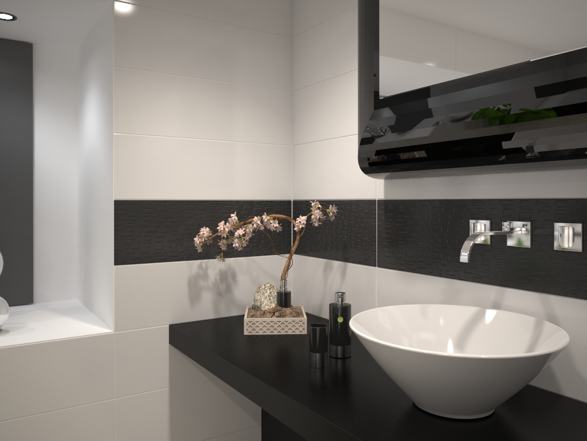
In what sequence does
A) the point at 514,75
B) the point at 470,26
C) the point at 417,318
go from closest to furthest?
the point at 514,75 < the point at 470,26 < the point at 417,318

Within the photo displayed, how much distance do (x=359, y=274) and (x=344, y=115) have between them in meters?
0.70

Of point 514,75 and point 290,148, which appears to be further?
point 290,148

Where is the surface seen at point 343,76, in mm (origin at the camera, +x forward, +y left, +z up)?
(2272, -224, 567)

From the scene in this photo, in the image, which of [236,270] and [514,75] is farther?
[236,270]

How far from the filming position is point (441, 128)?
151 cm

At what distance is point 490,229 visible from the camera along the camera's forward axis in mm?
1631

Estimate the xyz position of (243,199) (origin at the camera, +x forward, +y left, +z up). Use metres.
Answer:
(2.48, 0.24, 0.02)

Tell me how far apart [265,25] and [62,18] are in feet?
3.11

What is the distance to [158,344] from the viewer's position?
88.6 inches

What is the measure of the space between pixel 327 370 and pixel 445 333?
40 centimetres

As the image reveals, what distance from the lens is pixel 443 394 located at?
1.21m

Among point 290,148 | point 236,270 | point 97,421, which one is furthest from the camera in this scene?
point 290,148

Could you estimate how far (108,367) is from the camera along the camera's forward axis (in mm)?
2134

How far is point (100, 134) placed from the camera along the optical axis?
7.74 feet

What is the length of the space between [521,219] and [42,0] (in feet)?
6.77

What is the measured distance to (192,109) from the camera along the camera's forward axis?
2334 millimetres

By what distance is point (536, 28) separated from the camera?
123 centimetres

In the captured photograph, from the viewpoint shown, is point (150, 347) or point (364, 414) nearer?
point (364, 414)

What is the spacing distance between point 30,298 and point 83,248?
39 cm

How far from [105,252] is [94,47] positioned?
100 centimetres

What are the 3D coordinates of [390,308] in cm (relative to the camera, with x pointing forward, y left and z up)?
(162, -31, -33)

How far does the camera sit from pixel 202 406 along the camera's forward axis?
2.36 metres
